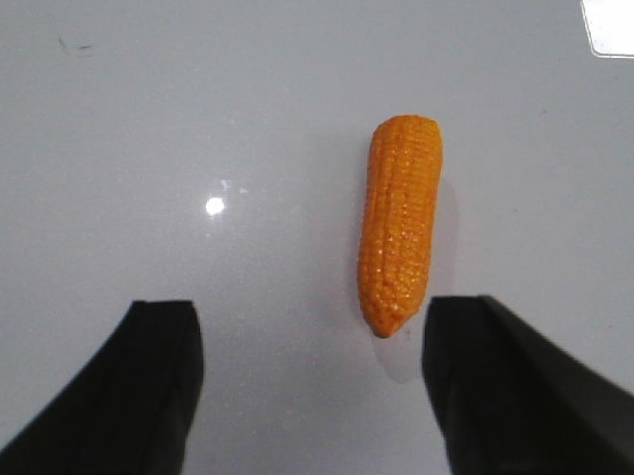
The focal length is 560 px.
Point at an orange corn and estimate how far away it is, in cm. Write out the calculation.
Position in the image: (407, 146)
Edges: (364, 222), (431, 230)
Size in pixels = sqrt((431 - 364)^2 + (230 - 222)^2) = 67 px
Actual size: about 3.7 cm
Depth = focal length * actual size / size in pixels = 560 * 3.7 / 67 = 30.9 cm
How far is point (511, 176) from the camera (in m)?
0.36
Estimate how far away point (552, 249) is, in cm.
33.3
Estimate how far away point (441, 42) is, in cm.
42.9
